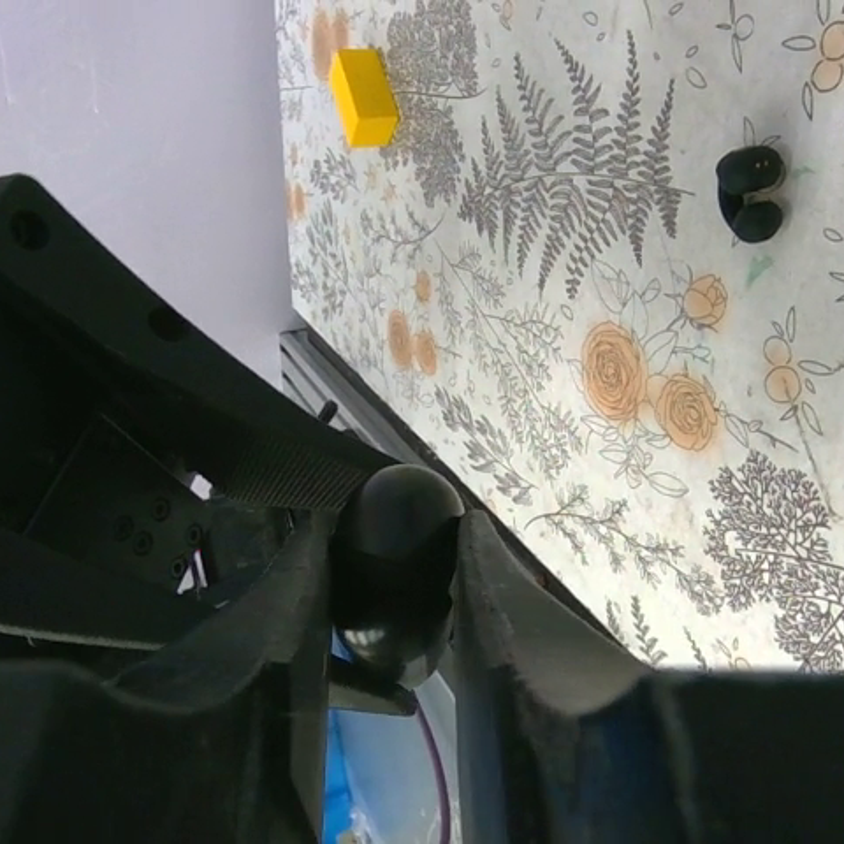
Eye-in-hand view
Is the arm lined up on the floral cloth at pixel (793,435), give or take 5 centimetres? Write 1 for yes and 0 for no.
0
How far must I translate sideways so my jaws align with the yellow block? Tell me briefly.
Approximately 2.4 centimetres to the left.
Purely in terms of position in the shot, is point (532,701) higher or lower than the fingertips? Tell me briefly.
In the shot, point (532,701) appears lower than the fingertips.
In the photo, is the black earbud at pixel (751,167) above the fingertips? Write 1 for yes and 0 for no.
1.
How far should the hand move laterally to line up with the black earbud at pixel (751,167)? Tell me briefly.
Just about 9.7 centimetres to the right.
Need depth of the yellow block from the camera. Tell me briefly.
Estimated at 43.5 centimetres.
